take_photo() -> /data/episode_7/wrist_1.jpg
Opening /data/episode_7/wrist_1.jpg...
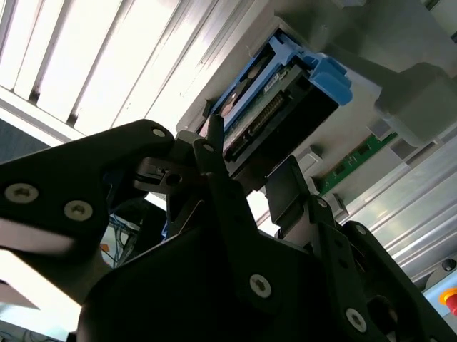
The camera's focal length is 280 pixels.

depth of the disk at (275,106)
0.119 m

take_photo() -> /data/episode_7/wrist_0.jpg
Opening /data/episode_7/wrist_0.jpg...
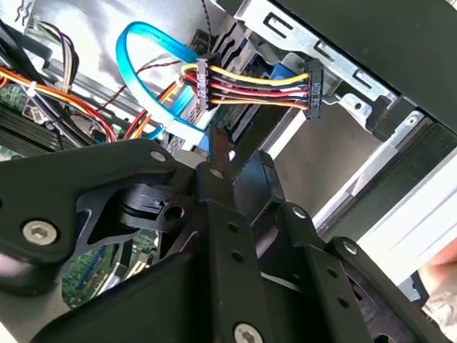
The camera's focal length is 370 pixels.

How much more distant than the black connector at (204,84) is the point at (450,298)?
0.522 m

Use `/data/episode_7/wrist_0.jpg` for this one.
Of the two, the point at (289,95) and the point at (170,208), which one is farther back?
the point at (289,95)

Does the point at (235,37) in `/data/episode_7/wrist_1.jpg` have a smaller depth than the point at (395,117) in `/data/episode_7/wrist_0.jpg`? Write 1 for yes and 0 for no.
0

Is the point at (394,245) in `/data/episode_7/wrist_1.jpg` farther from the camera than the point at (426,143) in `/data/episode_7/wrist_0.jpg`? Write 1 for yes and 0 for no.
1

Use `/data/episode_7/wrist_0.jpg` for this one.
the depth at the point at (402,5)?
0.146 m

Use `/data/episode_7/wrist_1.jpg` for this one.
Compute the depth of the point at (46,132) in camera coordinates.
0.296 m

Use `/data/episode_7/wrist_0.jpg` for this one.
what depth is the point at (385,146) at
0.184 m

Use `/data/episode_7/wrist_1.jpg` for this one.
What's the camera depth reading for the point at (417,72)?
0.121 m

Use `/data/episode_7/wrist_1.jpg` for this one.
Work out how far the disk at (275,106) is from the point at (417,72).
0.064 m

